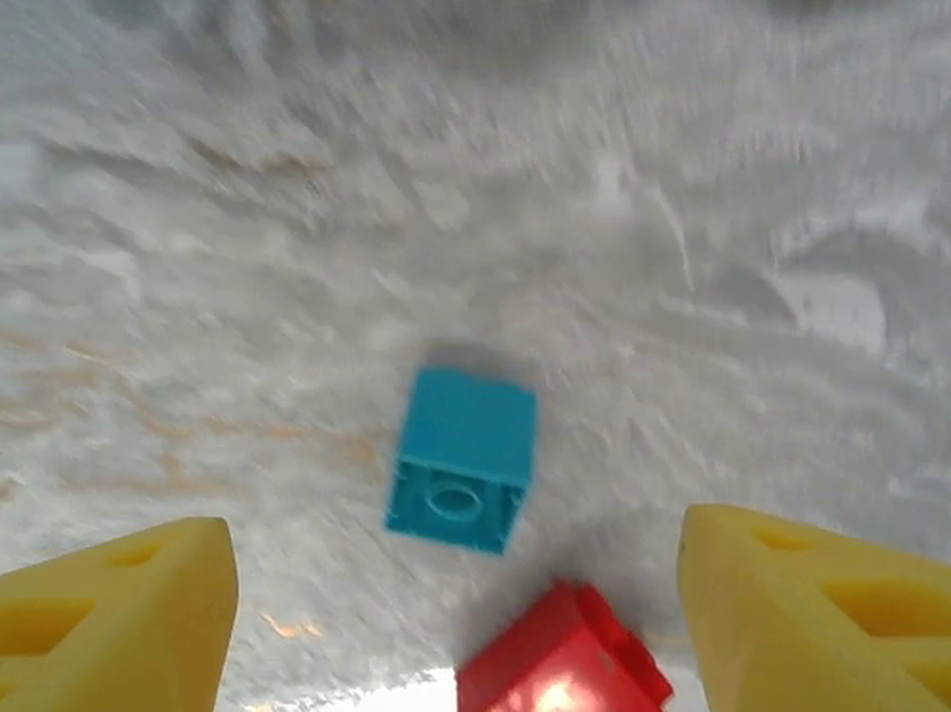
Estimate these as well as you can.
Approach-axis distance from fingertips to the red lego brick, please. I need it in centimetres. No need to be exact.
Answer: About 4 centimeters.
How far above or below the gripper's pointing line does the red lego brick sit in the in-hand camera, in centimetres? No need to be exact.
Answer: Down 8 centimeters.
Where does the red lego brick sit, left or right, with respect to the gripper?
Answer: Right.
